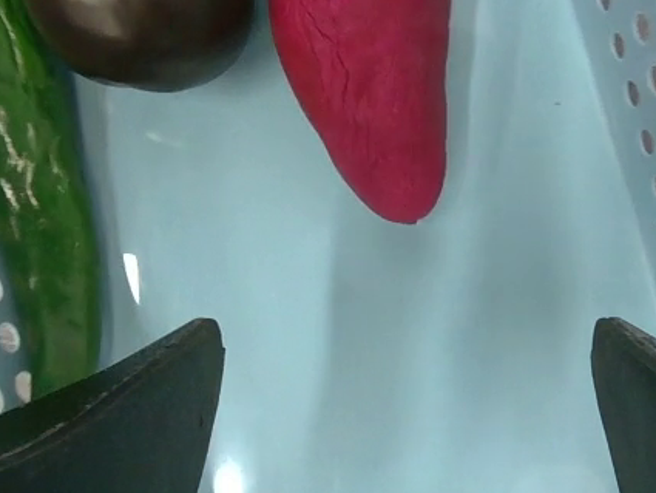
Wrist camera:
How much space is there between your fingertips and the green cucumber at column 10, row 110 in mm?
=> 127 mm.
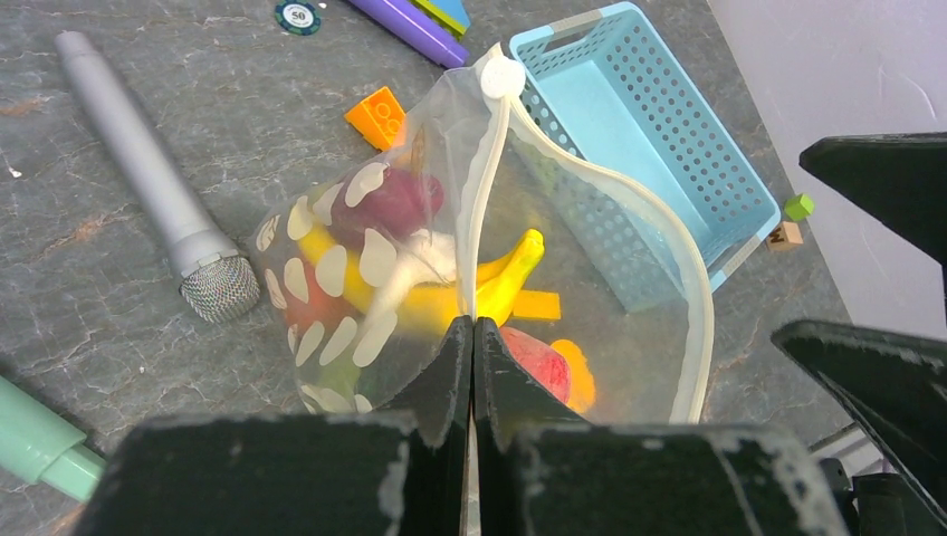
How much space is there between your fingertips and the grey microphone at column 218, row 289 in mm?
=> 229 mm.
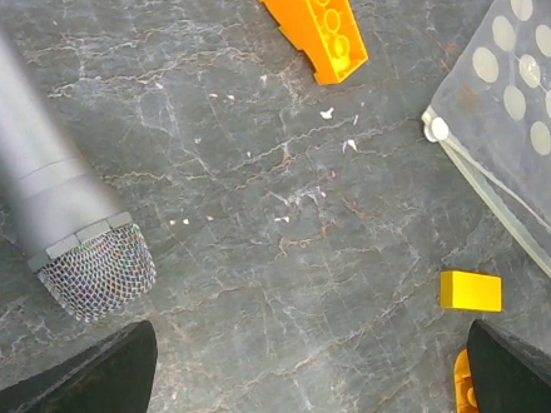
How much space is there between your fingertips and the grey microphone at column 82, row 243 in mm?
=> 111 mm.
